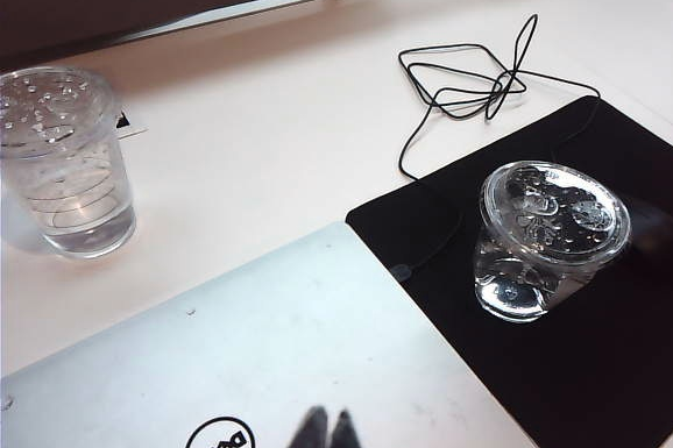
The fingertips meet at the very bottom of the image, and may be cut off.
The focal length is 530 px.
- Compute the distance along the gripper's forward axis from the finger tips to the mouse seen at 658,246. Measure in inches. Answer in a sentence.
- In the gripper's forward direction, the gap from the tips to the mouse seen at 658,246 measures 12.5 inches.
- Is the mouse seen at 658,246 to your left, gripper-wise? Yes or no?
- No.
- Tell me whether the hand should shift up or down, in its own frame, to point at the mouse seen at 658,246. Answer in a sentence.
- For pointing at the mouse seen at 658,246, the required vertical shift in the tool frame is down.
